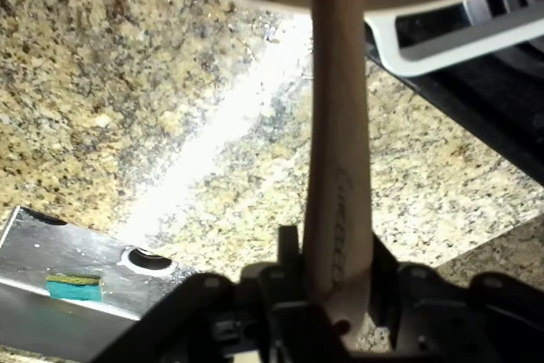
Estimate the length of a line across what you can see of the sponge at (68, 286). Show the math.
Physical span ≈ 11.9 cm
Endpoints: (46, 285), (101, 289)
Span in pixels = √((101 − 46)² + (289 − 285)²) = 55 px
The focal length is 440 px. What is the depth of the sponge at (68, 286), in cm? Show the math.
Depth = focal length × physical span ÷ span in pixels = 440 × 11.9 ÷ 55 = 95.2 cm
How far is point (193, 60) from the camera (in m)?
0.373
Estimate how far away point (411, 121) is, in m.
0.420
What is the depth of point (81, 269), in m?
0.950
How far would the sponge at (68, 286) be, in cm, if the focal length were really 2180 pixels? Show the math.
Depth = focal length × physical span ÷ span in pixels = 2180 × 11.9 ÷ 55 = 471.7 cm
